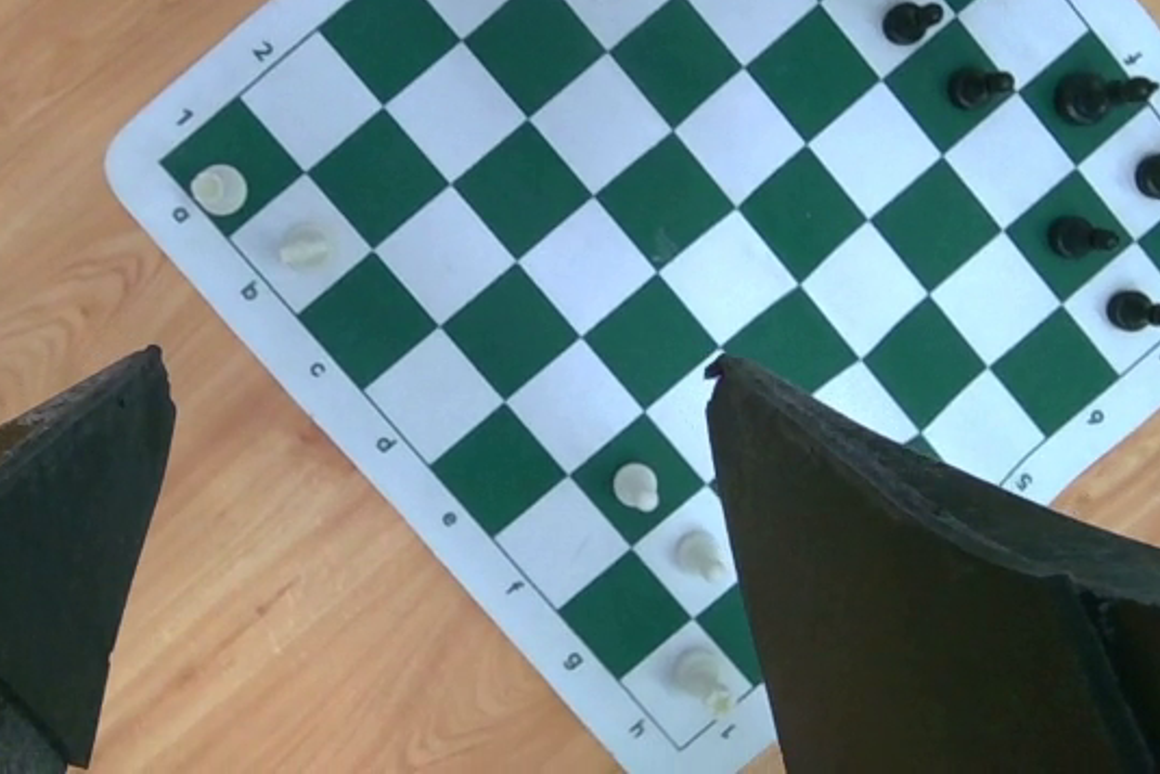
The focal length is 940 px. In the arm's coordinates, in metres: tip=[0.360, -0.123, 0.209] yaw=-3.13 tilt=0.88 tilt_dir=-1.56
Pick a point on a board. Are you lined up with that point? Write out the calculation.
Board: at (606, 139)
Where the gripper would land if lowered straight down: (439, 302)
Gap right in the image ~ 0.060 m
Gap up in the image ~ 0.060 m
Image right, in the arm's axes = (cos(yaw), sin(yaw)) = (cos(-3.13), sin(-3.13)) = (-1.000, -0.012)
Image up, in the arm's axes = (-sin(yaw), cos(yaw)) = (0.012, -1.000)
Move = gap right * image right + gap up * image up = 0.060 * (-1.000, -0.012) + 0.060 * (0.012, -1.000) = (-0.059, -0.061) m
Goal = tip + move = (0.360, -0.123) + (-0.059, -0.061) = (0.301, -0.184) m
Distance to move = sqrt((-0.059)**2 + (-0.061)**2) = 0.085 m
Lined up (within 0.02 m)? 0.085 >= 0.02, so no
